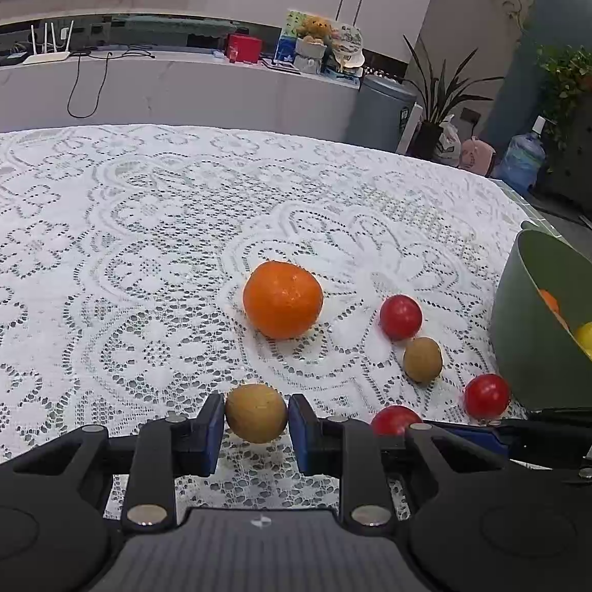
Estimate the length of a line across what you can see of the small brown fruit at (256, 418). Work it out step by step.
True size ≈ 2.3 cm
Edges: (253, 383), (259, 444)
Apparent size = √((259 − 253)² + (444 − 383)²) = 61 px
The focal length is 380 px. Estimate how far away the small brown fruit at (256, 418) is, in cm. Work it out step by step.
Distance = focal length × true size ÷ apparent size = 380 × 2.3 ÷ 61 = 14.3 cm
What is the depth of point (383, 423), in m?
0.180
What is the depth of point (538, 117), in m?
1.752
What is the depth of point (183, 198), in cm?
32.6
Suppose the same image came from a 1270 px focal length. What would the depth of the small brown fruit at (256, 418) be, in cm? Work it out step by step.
Distance = focal length × true size ÷ apparent size = 1270 × 2.3 ÷ 61 = 47.9 cm
